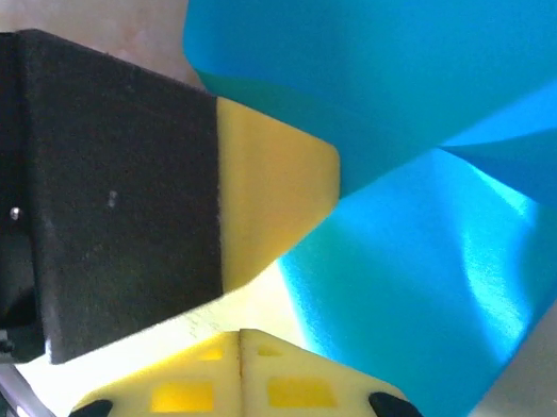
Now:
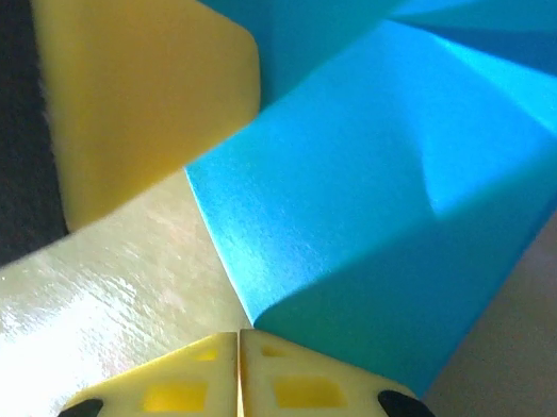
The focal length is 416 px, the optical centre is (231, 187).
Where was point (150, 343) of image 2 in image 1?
hidden
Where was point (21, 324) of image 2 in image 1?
hidden
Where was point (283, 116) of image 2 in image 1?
[358, 200]
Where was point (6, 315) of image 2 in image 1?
hidden
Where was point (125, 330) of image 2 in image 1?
hidden
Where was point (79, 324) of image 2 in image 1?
[159, 350]
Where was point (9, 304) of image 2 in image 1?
hidden
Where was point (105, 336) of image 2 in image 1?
hidden
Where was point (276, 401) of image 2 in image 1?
on the gripper
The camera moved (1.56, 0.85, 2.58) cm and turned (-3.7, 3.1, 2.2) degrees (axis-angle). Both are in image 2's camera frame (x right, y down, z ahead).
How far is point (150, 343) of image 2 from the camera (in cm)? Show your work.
Match in image 1: hidden, so can't triangulate
Estimated depth ≈ 11.5 cm
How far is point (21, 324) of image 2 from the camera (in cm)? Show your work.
Match in image 1: hidden, so can't triangulate
Estimated depth ≈ 15.9 cm
